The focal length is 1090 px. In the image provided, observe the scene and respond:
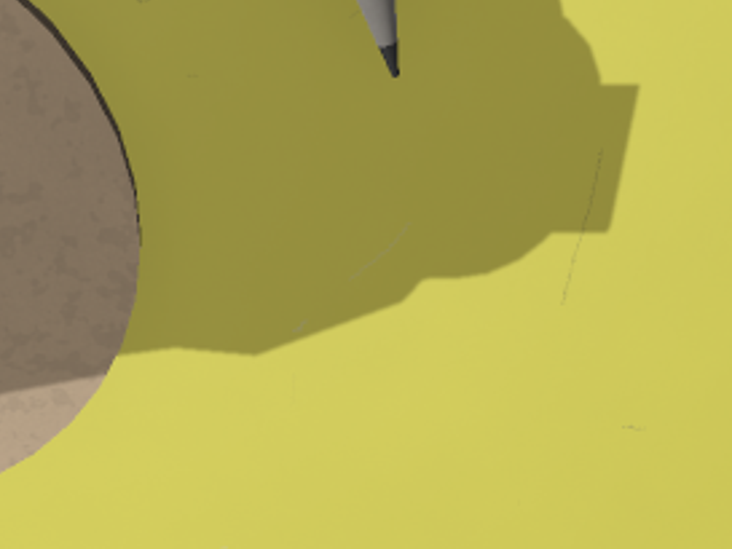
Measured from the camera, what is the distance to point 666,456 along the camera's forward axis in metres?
0.188

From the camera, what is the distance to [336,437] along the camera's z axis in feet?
0.581

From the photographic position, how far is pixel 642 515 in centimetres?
19.4

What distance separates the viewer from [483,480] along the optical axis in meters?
0.185
